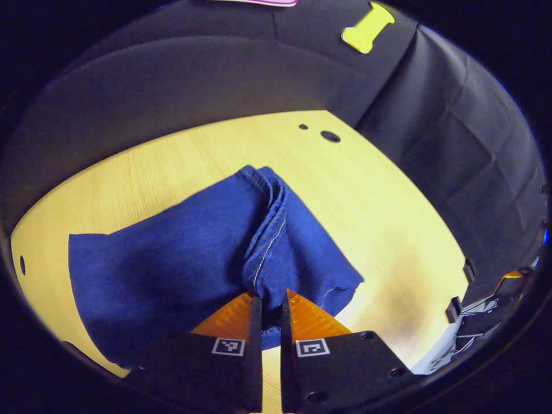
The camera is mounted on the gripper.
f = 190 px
Query: how far the folded blue denim jeans at pixel 204,259 from pixel 170,102
Measure in m. Return JSON.
Result: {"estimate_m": 0.247}
Query: Next: pixel 170,102 or the folded blue denim jeans at pixel 204,259, which is closer to the camera? Return JSON.
Result: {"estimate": "folded blue denim jeans at pixel 204,259"}
Query: If you measured straight from pixel 198,198 to pixel 309,175 with a ruler, what would you get? Measure in m. Return JSON.
Result: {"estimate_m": 0.184}
Query: Between pixel 198,198 and pixel 384,232, which is nearer the lens? Return JSON.
Result: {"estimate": "pixel 198,198"}
Query: please estimate depth for pixel 200,206
Measure in m. Return JSON.
Result: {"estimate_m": 0.193}
Query: What is the Euclidean distance between pixel 302,194 and pixel 384,232? Measure in m. Return JSON.
Result: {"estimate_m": 0.168}
Query: Estimate the distance between the camera and pixel 252,340. Measure in m. Return JSON.
Result: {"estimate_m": 0.067}
